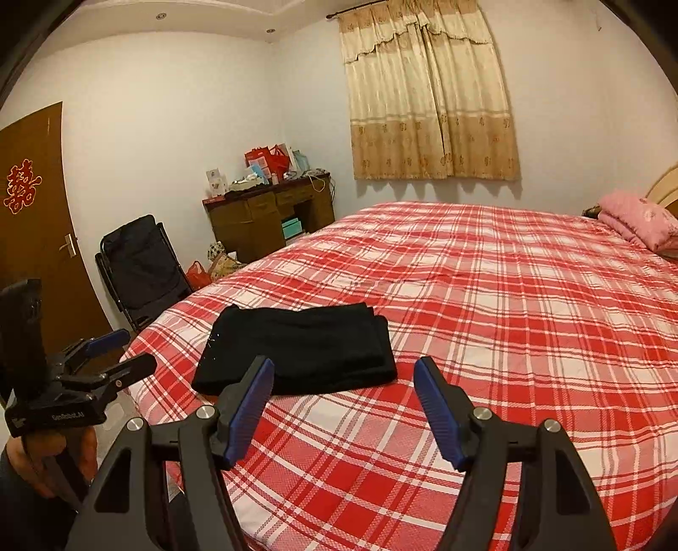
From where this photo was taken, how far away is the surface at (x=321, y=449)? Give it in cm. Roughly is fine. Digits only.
26
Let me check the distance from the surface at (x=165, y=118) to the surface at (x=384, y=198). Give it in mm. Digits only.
2292
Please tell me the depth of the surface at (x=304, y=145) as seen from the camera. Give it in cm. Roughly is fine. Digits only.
261
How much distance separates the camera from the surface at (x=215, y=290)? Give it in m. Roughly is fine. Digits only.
0.66
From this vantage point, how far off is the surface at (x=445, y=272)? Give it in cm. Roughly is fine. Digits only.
59
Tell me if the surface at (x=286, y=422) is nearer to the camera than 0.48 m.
Yes.
